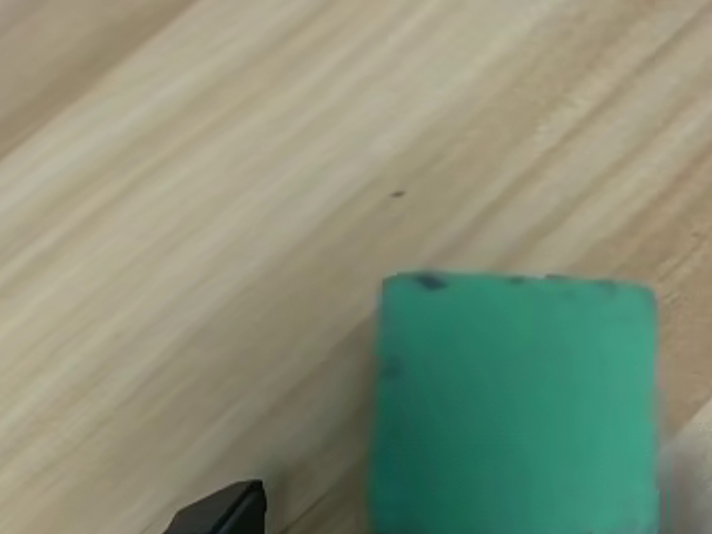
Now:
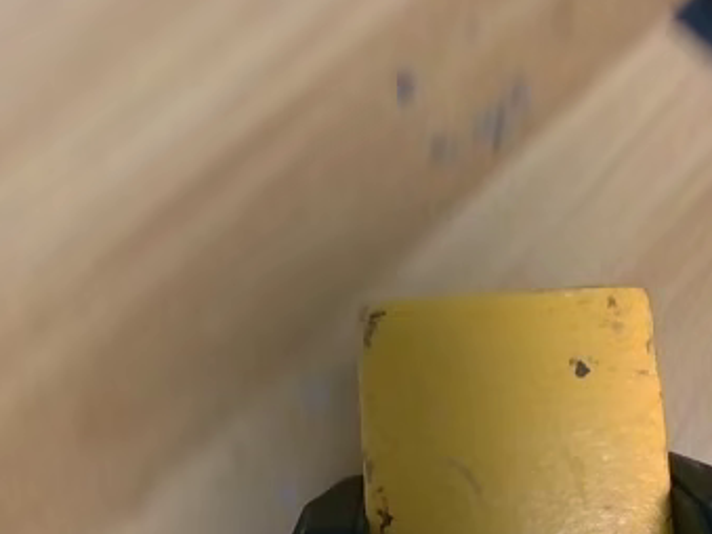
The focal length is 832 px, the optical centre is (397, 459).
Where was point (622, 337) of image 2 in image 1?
moved
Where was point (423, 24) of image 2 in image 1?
hidden
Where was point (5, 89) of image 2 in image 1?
out of view
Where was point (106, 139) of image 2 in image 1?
[98, 480]
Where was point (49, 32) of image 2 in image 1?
[41, 361]
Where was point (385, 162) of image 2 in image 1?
hidden
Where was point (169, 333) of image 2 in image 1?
out of view
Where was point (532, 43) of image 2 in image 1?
hidden
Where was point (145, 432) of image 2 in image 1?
out of view
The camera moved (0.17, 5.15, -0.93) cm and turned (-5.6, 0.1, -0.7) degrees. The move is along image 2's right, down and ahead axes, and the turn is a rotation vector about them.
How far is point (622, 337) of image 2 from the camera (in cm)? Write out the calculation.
Same point in image 1: it moved, so can't triangulate
Depth by eye ≈ 10.9 cm
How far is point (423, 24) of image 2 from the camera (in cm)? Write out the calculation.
Same point in image 1: hidden, so can't triangulate
Depth by eye ≈ 16.6 cm
